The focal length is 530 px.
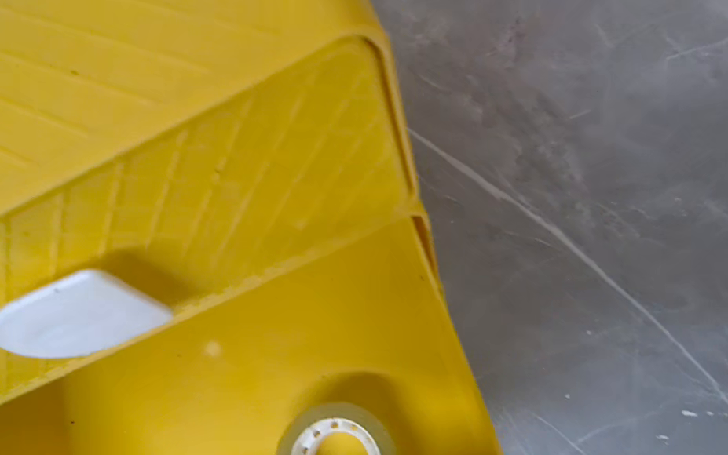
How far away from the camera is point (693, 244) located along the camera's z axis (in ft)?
0.954

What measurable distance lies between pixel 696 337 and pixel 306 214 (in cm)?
23.8

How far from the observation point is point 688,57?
33.2 centimetres

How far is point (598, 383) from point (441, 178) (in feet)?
0.464

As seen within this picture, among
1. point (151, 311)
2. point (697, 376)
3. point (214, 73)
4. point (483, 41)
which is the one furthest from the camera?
point (483, 41)

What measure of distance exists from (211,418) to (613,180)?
25.0 centimetres

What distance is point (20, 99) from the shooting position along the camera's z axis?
111 mm

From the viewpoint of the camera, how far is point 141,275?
0.135 meters

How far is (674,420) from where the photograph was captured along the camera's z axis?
0.855 ft

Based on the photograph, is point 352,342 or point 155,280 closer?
point 155,280

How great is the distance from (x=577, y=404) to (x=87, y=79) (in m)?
0.260

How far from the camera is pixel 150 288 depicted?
5.52 inches

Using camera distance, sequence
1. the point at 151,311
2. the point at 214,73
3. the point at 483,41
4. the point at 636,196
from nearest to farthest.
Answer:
the point at 214,73 → the point at 151,311 → the point at 636,196 → the point at 483,41

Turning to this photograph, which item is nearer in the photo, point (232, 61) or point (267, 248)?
point (232, 61)

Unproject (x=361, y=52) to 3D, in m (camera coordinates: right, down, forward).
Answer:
(0.000, -0.029, 0.101)

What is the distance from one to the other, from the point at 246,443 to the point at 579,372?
17.5cm

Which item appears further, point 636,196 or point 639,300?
point 636,196

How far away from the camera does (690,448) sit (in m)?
0.254

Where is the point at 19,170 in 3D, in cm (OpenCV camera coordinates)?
(-6.7, -1.0, 10.4)

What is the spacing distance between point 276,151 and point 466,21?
29.4 centimetres

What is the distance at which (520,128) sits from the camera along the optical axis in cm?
33.7

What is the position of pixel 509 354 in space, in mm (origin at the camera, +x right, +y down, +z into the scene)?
(80, 67, 288)

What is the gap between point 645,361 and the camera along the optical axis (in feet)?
0.897
